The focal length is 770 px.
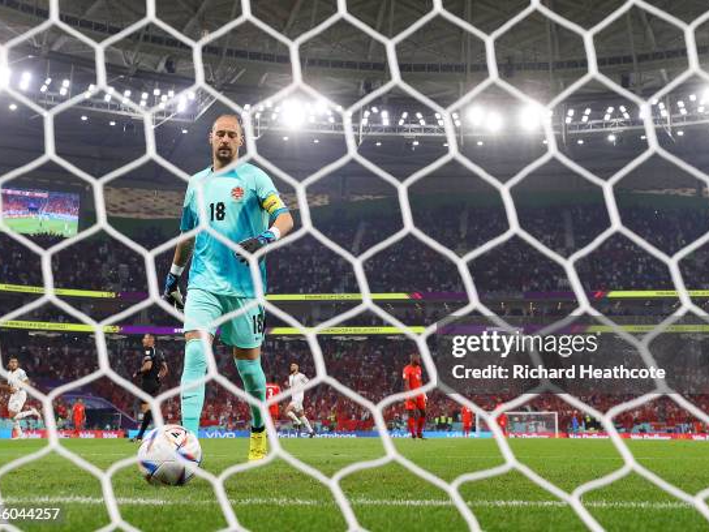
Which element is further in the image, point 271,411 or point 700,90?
point 700,90

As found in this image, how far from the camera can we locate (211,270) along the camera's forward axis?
373 centimetres

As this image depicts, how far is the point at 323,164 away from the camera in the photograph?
90.2ft

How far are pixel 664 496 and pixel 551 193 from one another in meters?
26.5

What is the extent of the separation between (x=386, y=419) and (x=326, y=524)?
17753mm

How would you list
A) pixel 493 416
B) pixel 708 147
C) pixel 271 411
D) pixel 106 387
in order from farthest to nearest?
pixel 708 147
pixel 106 387
pixel 271 411
pixel 493 416

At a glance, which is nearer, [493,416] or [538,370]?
[493,416]

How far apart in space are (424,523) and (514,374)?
52.7ft

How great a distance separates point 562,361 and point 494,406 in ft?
6.91

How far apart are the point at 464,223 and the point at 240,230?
24675 mm

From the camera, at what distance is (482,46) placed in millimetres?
21344

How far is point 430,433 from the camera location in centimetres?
1838

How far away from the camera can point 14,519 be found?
240 cm

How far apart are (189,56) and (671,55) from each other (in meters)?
12.3

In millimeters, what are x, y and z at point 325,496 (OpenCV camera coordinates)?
(-116, 915, 3074)

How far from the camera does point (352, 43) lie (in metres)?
20.9

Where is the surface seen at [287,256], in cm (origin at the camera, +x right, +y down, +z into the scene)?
(-238, -35, 2746)

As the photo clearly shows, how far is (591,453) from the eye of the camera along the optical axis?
7835 millimetres

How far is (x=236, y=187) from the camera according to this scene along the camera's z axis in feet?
12.2

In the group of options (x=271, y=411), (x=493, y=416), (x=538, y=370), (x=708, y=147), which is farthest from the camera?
(x=708, y=147)

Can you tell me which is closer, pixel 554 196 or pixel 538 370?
pixel 538 370

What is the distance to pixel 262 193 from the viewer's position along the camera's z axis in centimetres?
371

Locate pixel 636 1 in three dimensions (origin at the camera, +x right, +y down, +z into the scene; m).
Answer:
(0.98, -0.92, 2.67)
